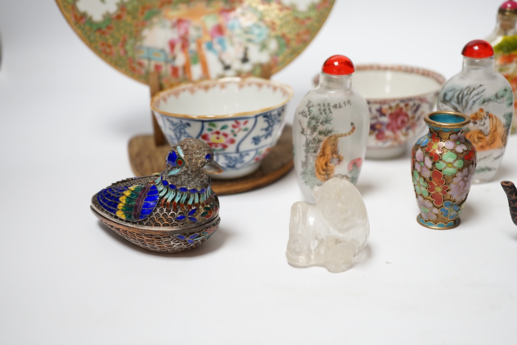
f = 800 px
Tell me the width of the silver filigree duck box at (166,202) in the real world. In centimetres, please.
approximately 4.3 cm
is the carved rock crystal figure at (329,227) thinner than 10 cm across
yes
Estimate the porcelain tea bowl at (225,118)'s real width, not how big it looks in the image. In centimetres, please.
approximately 8.3 cm
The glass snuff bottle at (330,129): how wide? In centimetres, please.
approximately 4.3 cm
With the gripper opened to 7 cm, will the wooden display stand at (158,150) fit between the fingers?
no
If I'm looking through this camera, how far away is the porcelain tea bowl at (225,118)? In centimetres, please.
approximately 47.3 cm
